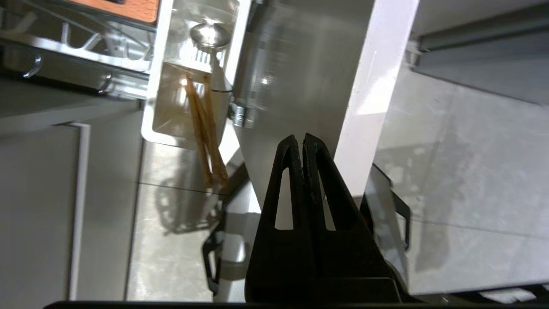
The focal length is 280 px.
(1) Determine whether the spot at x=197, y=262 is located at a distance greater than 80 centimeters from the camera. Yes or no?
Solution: yes
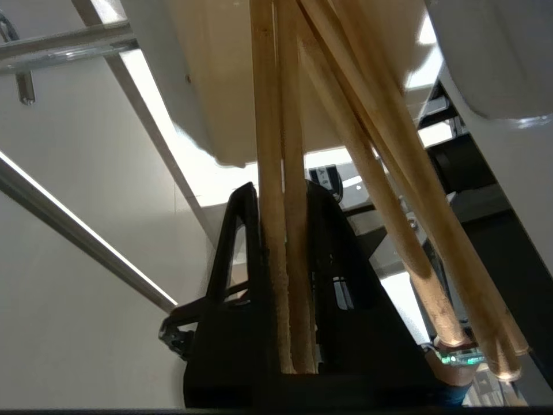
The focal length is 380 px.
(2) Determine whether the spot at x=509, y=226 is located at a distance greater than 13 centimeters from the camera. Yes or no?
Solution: yes
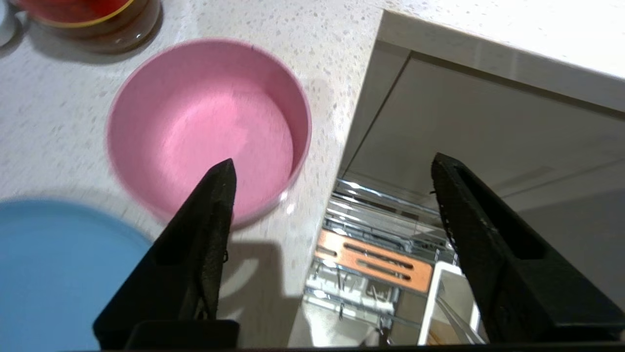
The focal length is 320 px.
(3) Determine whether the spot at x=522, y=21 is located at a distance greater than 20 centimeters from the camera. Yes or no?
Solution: yes
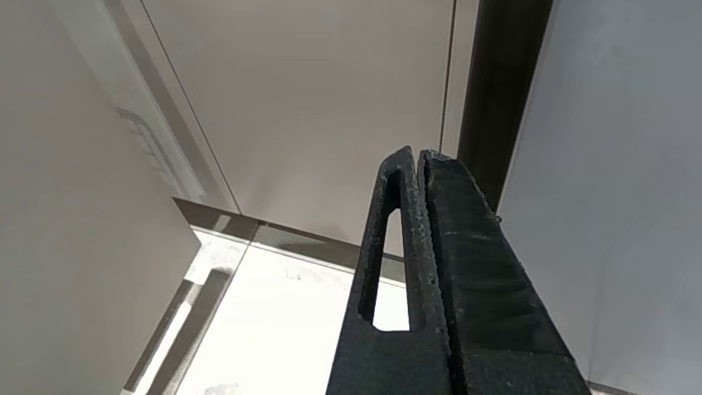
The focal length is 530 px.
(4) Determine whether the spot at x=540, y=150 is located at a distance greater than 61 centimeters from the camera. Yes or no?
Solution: no
